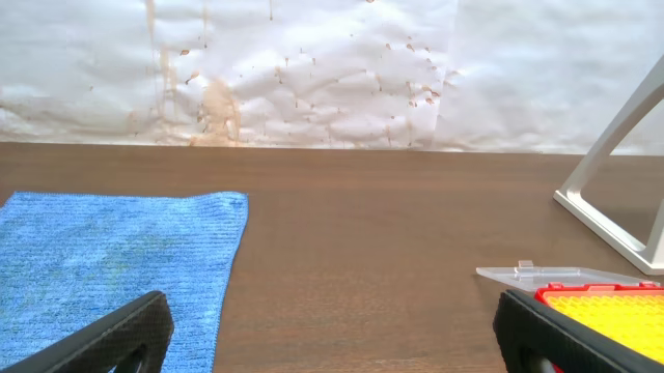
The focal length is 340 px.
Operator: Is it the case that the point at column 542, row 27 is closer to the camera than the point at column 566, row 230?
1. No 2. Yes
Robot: 1. No
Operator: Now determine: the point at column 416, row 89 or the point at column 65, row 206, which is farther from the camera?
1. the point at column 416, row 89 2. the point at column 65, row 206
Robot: 1. the point at column 416, row 89
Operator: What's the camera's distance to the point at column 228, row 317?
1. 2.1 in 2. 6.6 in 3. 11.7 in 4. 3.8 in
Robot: 3. 11.7 in
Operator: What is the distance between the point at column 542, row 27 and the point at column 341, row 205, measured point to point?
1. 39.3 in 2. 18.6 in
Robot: 2. 18.6 in
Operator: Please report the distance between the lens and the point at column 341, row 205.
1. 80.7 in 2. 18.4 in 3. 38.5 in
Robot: 2. 18.4 in
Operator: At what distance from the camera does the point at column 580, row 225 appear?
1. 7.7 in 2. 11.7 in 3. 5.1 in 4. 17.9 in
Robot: 4. 17.9 in
